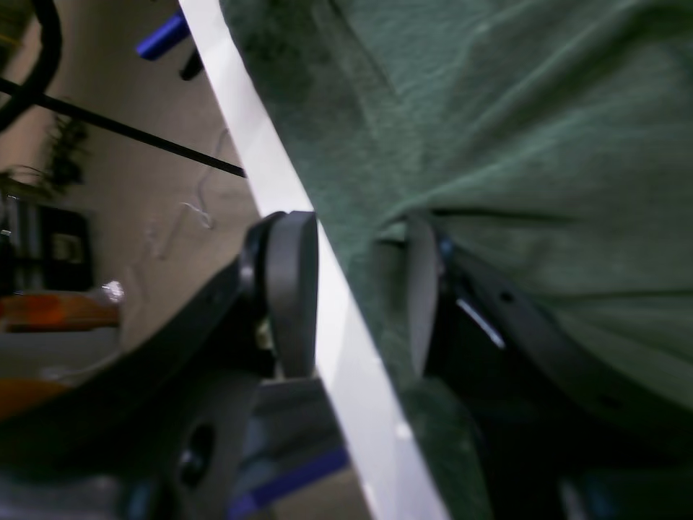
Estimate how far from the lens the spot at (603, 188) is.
Approx. 0.105 m.
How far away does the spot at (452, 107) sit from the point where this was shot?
Approx. 0.140 m.
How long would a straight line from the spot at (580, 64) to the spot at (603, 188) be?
Approx. 0.042 m.
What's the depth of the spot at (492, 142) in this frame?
Approx. 0.129 m.
